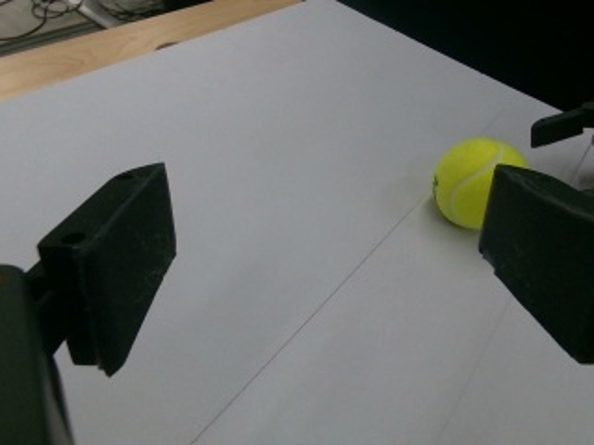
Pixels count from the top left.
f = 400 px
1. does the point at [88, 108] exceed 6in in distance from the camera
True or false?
true
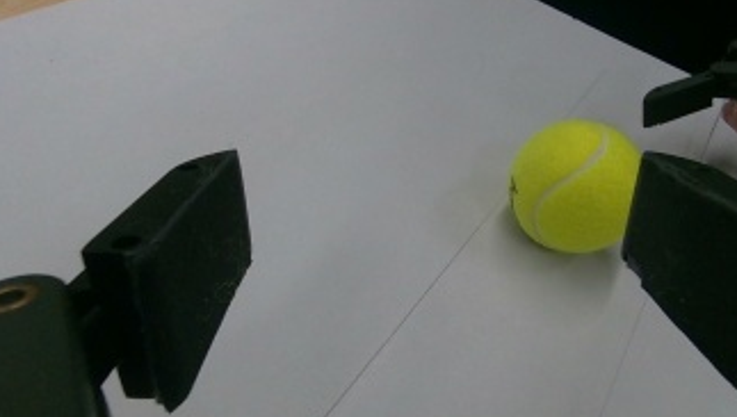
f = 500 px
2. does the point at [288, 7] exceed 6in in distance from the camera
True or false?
true
